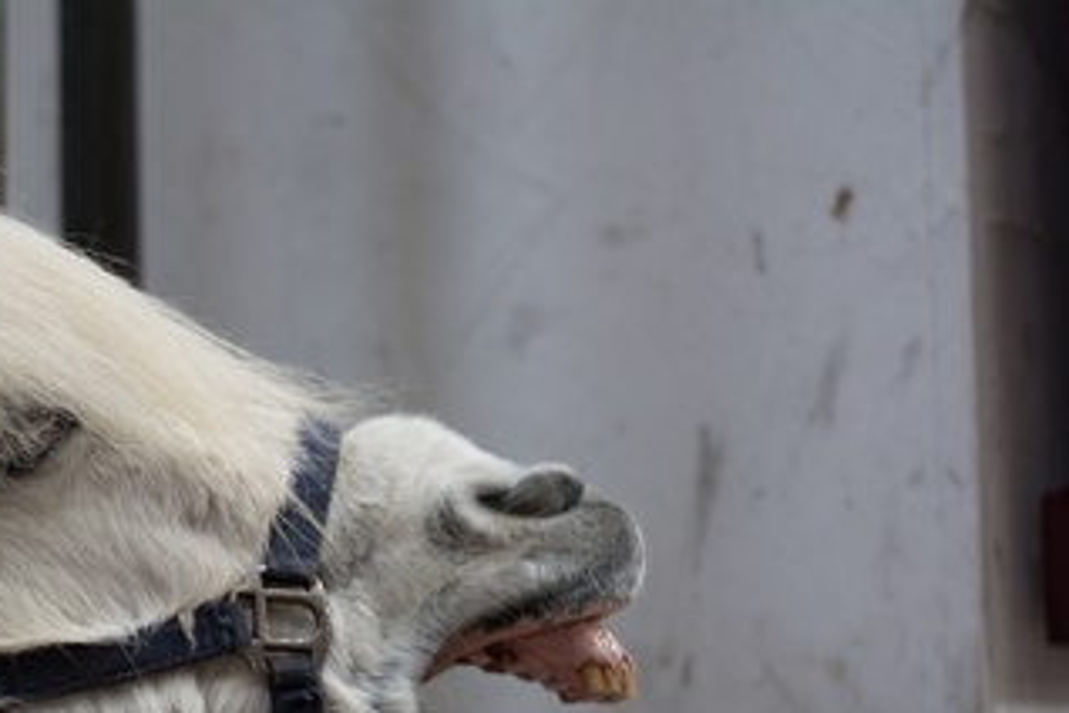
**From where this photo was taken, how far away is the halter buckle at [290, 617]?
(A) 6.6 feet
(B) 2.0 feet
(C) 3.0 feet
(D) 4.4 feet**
(D) 4.4 feet

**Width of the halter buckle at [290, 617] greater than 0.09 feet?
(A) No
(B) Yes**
(B) Yes

